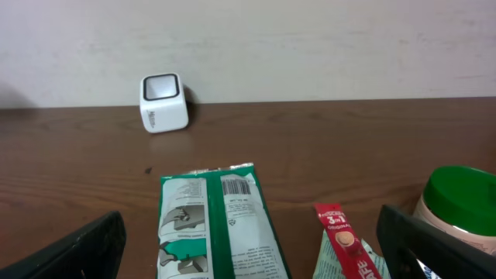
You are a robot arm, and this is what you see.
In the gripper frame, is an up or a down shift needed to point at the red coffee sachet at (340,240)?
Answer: Down.
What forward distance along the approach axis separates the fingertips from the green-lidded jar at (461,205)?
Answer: Approximately 9.4 cm.
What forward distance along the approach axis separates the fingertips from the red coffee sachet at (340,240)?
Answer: Approximately 10.7 cm.
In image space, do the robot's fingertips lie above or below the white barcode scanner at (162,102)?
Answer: Below.
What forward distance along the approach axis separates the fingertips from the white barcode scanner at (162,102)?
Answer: Approximately 39.7 cm.
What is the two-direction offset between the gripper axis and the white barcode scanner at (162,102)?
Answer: Left: 16.4 cm and down: 6.8 cm.
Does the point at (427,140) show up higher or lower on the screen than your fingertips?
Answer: Higher.
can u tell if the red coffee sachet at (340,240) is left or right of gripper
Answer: Right.
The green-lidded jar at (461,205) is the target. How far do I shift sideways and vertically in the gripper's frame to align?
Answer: Right: 17.8 cm and down: 6.5 cm.
